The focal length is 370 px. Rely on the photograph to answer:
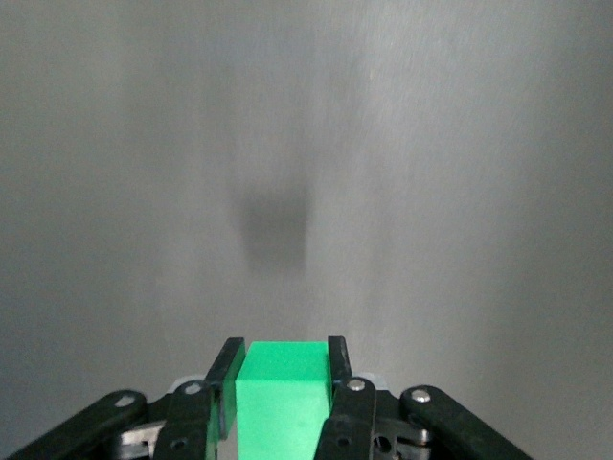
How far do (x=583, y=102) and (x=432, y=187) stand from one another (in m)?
0.102

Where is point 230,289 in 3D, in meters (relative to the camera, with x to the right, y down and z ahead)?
(-0.053, 0.037, 0.249)

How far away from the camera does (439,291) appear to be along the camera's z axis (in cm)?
24.5

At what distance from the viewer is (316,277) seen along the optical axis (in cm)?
24.5

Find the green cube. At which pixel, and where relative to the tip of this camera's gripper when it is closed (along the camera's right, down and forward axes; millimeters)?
(283, 393), offset (1, -5, -32)

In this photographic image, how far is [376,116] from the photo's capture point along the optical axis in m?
0.226

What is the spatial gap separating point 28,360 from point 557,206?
37.4 centimetres

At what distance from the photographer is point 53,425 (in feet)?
0.888

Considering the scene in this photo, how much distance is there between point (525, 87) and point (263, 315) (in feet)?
0.712

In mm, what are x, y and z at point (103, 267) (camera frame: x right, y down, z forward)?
(-138, 23, 248)

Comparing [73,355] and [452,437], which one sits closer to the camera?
[452,437]

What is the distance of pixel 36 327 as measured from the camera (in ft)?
0.844

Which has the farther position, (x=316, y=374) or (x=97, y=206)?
(x=97, y=206)

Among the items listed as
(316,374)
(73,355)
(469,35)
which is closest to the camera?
(316,374)

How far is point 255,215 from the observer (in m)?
0.239

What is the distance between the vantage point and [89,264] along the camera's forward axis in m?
0.248

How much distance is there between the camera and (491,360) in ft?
0.828

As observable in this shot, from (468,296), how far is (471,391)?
7.0cm
